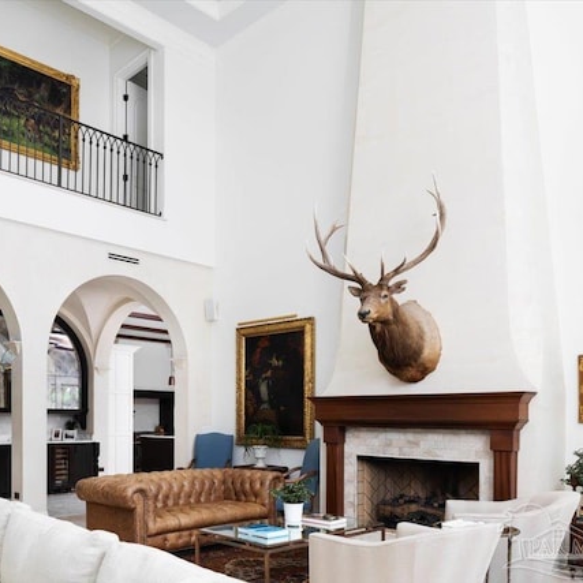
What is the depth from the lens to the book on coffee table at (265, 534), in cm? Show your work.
Edges: (235, 530), (289, 538)
True size parallel to the image plane ≈ 39.7 cm
Size in the image = √((289 - 235)² + (538 - 530)²) = 55 px
Focal length ≈ 730 px
Depth = focal length · true size / size in the image = 730 · 39.7 / 55 = 526.9 cm
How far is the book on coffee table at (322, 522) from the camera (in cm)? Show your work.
Edges: (302, 519), (347, 525)
True size parallel to the image plane ≈ 36.1 cm
Size in the image = √((347 - 302)² + (525 - 519)²) = 45 px
Depth = focal length · true size / size in the image = 730 · 36.1 / 45 = 585.6 cm
